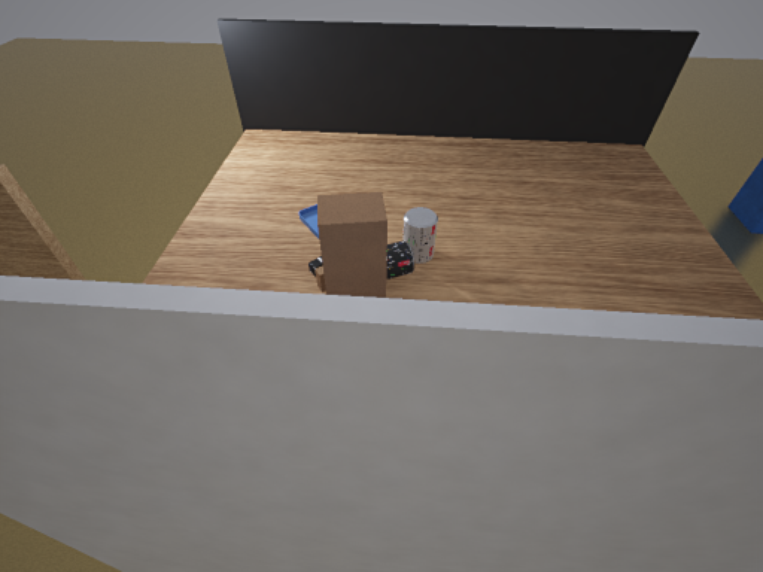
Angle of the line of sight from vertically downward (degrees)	45
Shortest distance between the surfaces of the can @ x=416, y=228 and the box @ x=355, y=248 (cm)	12.1
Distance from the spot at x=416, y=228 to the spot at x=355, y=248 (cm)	24.1
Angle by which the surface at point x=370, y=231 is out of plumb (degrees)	0
